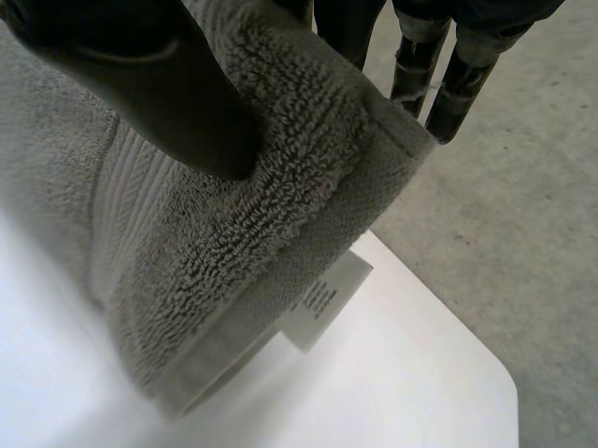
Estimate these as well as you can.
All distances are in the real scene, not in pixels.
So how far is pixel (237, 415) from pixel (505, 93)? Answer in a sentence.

In the real scene, pixel (237, 415) and pixel (505, 93) are separated by 58.1 centimeters, point to point.

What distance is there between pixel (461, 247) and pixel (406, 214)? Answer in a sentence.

Measured point to point, pixel (461, 247) and pixel (406, 214) are 10.9 centimeters apart.

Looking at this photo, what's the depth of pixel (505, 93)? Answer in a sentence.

Pixel (505, 93) lies at roughly 56.6 centimeters from the camera.

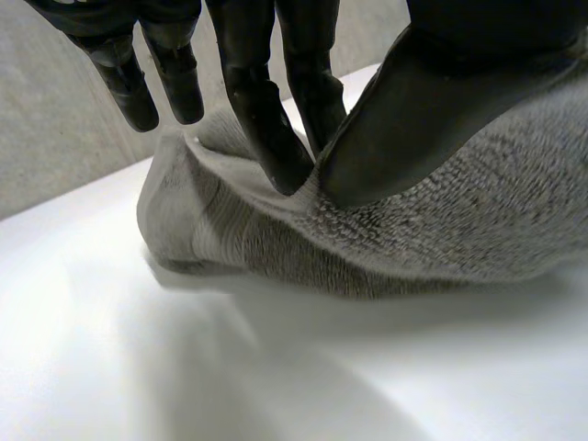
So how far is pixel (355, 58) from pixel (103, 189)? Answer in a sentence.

In the real scene, pixel (355, 58) and pixel (103, 189) are separated by 65.2 centimeters, point to point.

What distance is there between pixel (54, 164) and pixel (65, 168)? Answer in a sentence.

Measured point to point, pixel (54, 164) and pixel (65, 168) are 1.6 centimeters apart.

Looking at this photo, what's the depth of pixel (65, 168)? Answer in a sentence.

Pixel (65, 168) lies at roughly 57.0 centimeters from the camera.

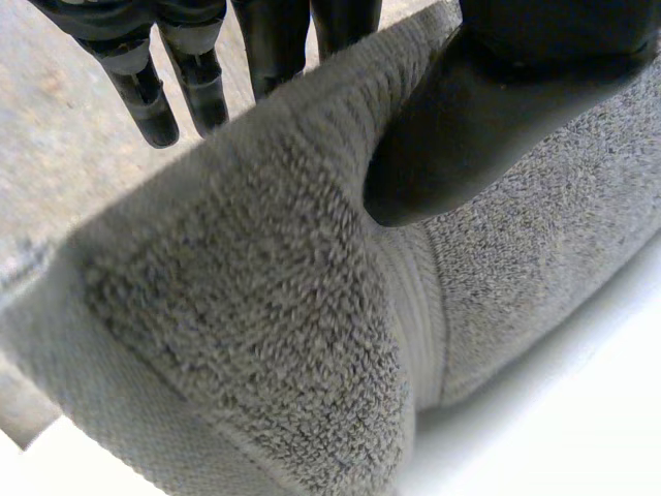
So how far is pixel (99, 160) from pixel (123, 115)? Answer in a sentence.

In the real scene, pixel (99, 160) and pixel (123, 115) are separated by 7.6 centimeters, point to point.

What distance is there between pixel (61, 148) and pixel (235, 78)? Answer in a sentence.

Measured point to point, pixel (61, 148) and pixel (235, 78) are 28.2 centimeters apart.

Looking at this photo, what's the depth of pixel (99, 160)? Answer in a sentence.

Pixel (99, 160) lies at roughly 59.1 centimeters from the camera.

